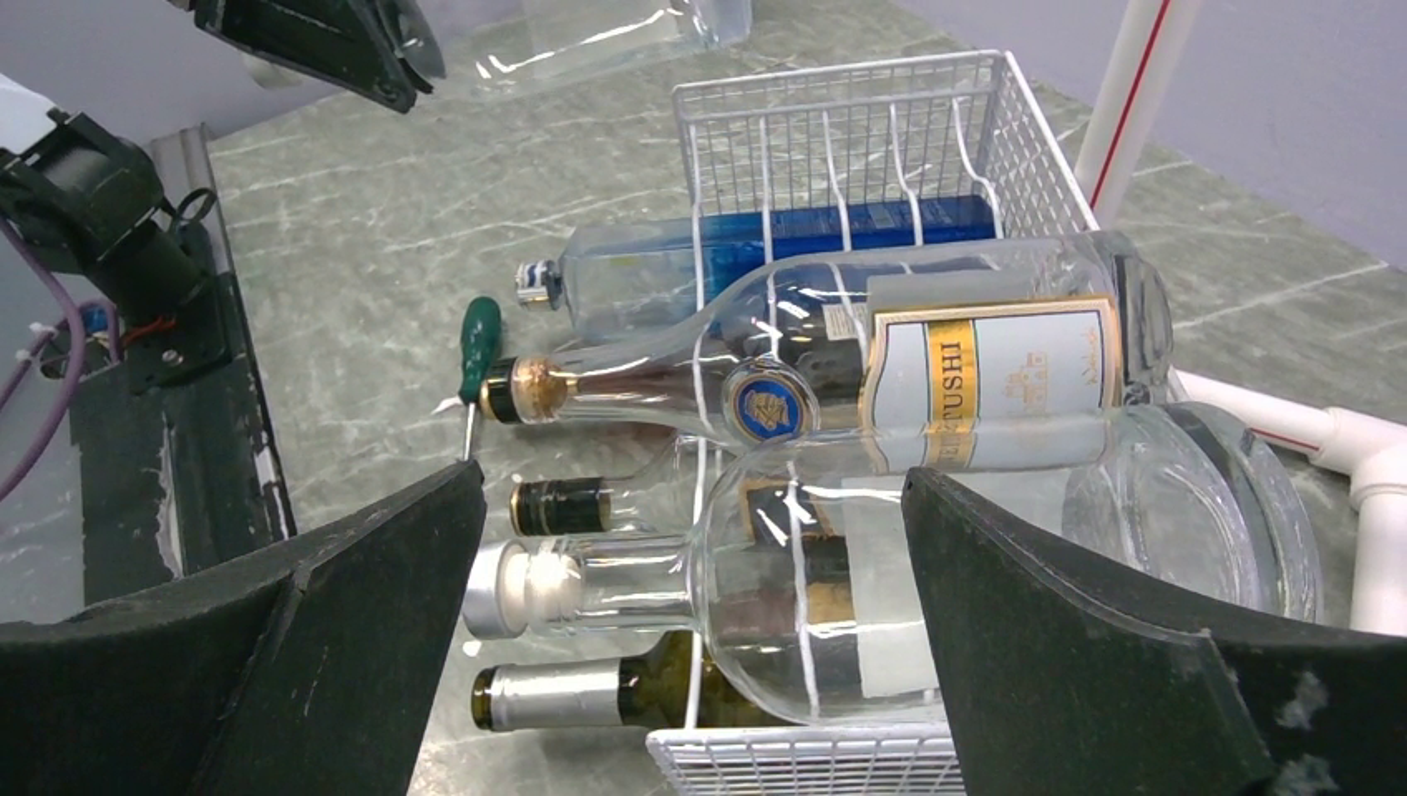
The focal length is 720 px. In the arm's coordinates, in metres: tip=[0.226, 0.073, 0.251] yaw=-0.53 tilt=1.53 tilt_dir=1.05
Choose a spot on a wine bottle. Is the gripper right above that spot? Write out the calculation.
Wine bottle: at (891, 339)
Going straight down, the gripper lands at: (725, 627)
Gap right in the picture ≈ 0.059 m
Gap up in the picture ≈ 0.090 m
Picture right, in the arm's axes = (cos(yaw), sin(yaw)) = (cos(-0.53), sin(-0.53)) = (0.863, -0.506)
Picture up, in the arm's axes = (-sin(yaw), cos(yaw)) = (0.506, 0.863)
Move = gap right · picture right + gap up · picture up = 0.059 · (0.863, -0.506) + 0.090 · (0.506, 0.863) = (0.096, 0.048) m
Target = tip + move = (0.226, 0.073) + (0.096, 0.048) = (0.322, 0.121) m
Distance to move = √(0.096² + 0.048²) = 0.107 m
Lined up (within 0.02 m)? 0.107 ≥ 0.02, so no
